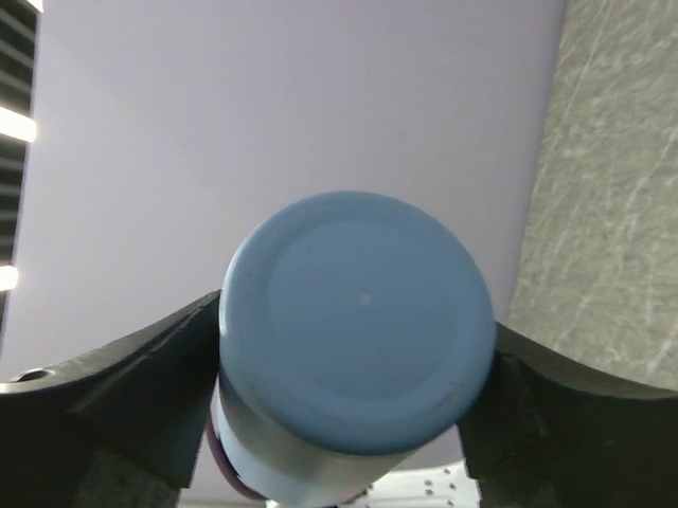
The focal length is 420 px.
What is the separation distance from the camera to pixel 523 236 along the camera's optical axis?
0.77 metres

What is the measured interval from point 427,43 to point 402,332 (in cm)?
76.3

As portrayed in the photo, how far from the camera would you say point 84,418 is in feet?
0.24

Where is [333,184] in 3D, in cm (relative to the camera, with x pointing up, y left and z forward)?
(11.7, 2.5, 72.9)

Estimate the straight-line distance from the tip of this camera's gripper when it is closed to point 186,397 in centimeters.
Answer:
5.7

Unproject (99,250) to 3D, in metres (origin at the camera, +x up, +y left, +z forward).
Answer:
(0.002, 0.415, 0.689)

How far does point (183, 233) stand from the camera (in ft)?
2.31

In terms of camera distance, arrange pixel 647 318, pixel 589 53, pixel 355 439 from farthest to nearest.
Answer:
1. pixel 589 53
2. pixel 647 318
3. pixel 355 439

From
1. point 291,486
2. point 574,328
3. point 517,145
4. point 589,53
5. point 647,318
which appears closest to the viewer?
point 291,486

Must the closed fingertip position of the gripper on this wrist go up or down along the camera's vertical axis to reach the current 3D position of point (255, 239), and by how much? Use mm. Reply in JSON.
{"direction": "up", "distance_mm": 21}

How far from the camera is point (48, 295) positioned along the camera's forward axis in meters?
0.68

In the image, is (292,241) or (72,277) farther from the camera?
(72,277)

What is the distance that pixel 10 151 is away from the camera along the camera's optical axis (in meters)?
2.37

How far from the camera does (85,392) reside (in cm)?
7.3

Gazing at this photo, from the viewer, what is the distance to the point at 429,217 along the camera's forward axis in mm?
104

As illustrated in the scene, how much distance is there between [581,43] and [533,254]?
0.36m

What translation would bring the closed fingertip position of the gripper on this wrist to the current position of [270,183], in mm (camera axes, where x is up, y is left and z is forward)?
(136, 127, 566)

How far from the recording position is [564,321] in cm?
62.0

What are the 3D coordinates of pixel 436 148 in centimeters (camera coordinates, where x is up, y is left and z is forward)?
(18.5, -16.1, 74.7)

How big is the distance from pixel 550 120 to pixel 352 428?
2.607 feet

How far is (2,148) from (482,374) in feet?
10.00

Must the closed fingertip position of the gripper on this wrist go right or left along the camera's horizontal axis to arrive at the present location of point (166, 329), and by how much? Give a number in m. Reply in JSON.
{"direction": "left", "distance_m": 0.042}

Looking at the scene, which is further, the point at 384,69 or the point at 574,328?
the point at 384,69

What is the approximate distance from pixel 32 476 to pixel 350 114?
0.72m

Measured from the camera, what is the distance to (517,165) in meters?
0.77

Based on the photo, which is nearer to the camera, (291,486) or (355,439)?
(355,439)

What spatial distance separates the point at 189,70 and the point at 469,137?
500mm
